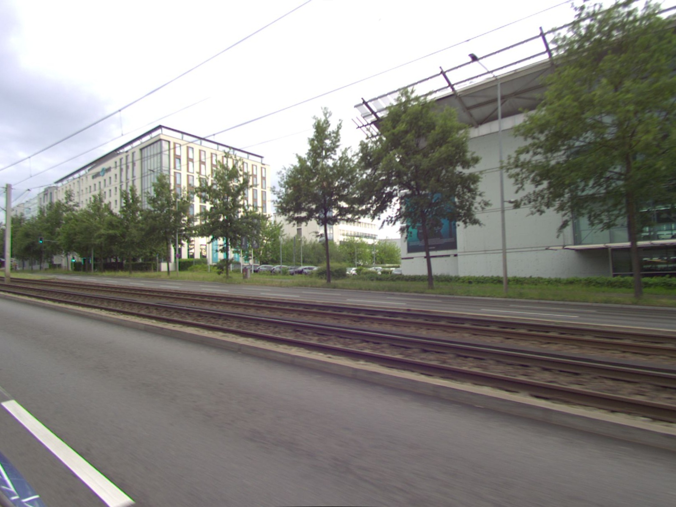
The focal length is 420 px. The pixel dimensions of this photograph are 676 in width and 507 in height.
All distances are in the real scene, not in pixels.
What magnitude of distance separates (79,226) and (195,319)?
62.4 meters

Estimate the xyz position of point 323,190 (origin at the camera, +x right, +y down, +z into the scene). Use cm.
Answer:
(-102, -429, 2953)

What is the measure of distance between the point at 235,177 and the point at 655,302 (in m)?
33.3

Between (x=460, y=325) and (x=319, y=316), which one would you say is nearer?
(x=460, y=325)

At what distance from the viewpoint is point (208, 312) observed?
12.9 m

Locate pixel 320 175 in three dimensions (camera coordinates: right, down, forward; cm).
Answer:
(-135, -570, 3160)

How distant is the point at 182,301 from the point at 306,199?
42.7ft

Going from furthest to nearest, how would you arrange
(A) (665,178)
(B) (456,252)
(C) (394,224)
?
(B) (456,252), (C) (394,224), (A) (665,178)

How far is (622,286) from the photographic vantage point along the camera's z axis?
2452 cm

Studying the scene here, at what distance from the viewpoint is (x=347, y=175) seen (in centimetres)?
2873

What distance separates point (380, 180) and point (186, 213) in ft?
99.8

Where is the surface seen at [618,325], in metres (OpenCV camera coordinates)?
(6.82, 1.70, 10.39)

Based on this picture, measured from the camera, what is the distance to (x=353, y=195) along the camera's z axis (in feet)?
86.4

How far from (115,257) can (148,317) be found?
75.3m

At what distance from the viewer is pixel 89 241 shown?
2584 inches

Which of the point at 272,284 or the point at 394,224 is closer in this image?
the point at 394,224

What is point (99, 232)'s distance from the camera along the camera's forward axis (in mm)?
62378

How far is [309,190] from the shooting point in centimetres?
2775

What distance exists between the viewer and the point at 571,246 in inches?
1324

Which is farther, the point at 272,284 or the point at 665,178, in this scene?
the point at 272,284

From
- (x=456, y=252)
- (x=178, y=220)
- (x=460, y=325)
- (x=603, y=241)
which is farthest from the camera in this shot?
(x=178, y=220)

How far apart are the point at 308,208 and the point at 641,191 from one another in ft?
69.9

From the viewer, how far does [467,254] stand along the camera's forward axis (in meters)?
39.3
